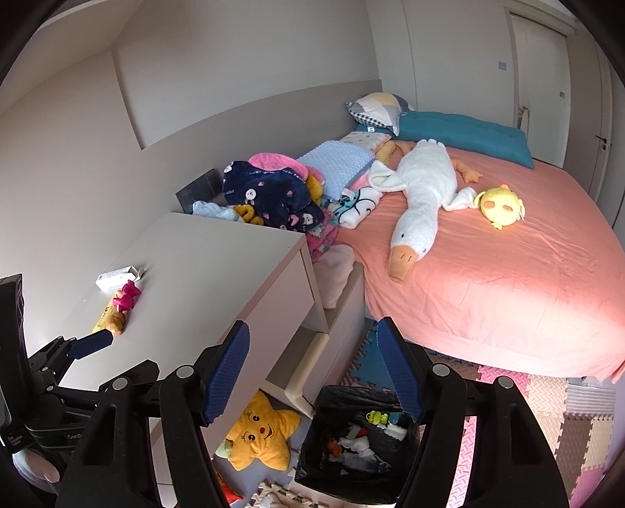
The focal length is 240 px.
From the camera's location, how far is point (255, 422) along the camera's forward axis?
2.365 feet

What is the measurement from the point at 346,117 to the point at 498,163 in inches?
43.56

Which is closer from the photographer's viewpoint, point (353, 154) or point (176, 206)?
point (176, 206)

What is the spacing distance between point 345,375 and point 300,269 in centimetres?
69.2

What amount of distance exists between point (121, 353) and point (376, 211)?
894 millimetres

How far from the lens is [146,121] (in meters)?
0.469

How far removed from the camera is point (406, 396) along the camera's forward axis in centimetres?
7.2

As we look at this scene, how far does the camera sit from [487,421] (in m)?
0.051

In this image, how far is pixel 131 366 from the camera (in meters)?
0.259

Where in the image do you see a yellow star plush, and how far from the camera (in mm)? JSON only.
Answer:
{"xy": [261, 437], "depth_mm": 684}

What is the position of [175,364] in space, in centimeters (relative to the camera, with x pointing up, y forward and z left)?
(-13.5, 26.0, 18.0)

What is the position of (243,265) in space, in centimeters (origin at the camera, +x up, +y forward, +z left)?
(-0.4, 37.9, 11.2)

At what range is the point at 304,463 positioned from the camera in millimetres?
514

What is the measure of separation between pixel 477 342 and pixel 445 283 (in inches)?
12.36

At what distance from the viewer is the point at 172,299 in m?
0.349

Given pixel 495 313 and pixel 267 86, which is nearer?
pixel 495 313

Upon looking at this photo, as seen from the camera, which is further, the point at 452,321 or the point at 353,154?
the point at 353,154

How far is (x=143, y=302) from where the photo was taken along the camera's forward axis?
356 mm
